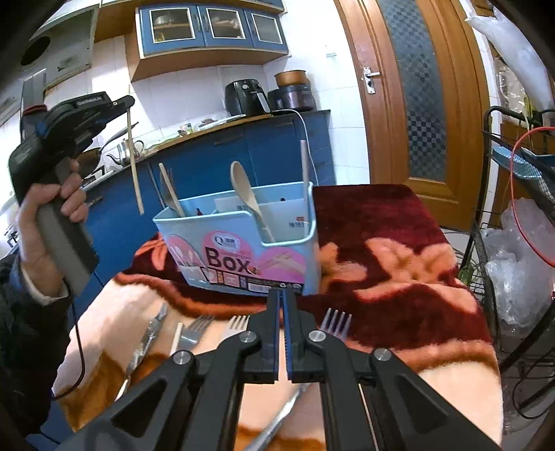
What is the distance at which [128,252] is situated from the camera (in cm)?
66.1

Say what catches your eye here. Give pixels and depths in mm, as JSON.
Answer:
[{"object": "red floral blanket", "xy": [399, 243], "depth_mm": 253}]

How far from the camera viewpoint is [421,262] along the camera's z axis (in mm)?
221

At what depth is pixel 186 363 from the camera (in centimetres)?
5.8

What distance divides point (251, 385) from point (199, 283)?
15.9 centimetres

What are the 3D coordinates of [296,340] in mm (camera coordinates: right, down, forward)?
(7, 38, 75)

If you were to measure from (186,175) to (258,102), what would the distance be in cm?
68.2

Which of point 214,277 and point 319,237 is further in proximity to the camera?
point 319,237

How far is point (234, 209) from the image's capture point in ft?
0.840

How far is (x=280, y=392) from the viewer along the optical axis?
13.8 centimetres

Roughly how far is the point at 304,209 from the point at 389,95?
4.025ft

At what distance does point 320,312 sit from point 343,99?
4.863ft

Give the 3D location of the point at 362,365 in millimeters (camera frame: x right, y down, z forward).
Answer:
(30, 45, 63)

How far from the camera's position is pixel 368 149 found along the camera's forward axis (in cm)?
121.9

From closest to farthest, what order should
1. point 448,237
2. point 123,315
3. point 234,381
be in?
point 234,381 → point 123,315 → point 448,237

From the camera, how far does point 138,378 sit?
6.11 inches

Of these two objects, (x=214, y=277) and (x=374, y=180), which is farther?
(x=374, y=180)

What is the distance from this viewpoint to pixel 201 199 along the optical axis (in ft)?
0.863
